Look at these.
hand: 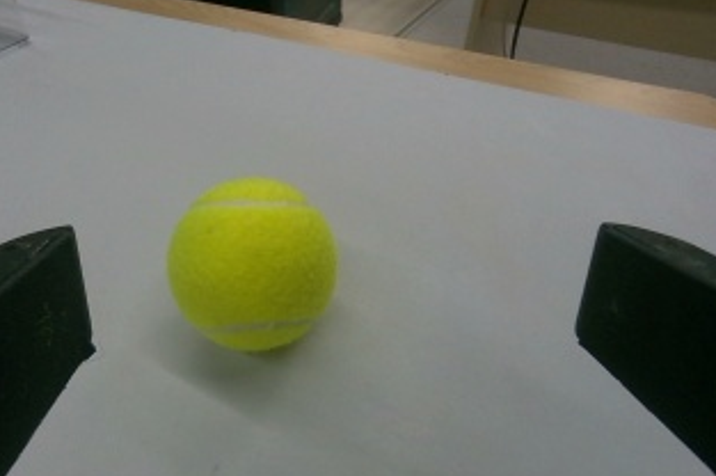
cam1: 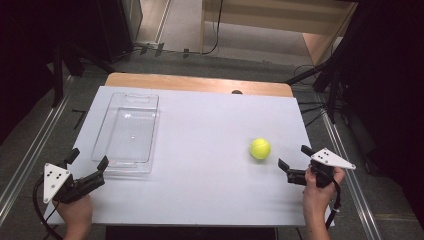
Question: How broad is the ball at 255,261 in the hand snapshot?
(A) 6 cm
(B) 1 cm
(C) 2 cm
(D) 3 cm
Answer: (A) 6 cm

